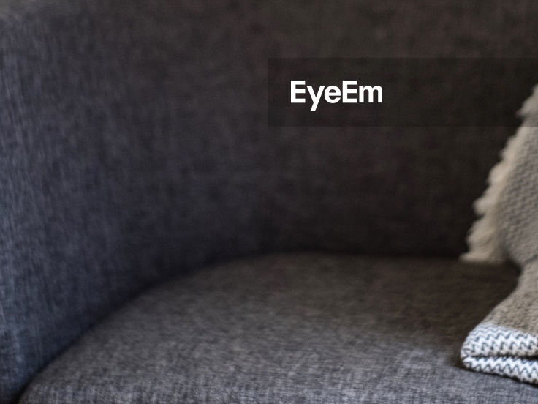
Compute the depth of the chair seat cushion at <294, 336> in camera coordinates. In camera coordinates, the chair seat cushion at <294, 336> has a depth of 4.1 feet.
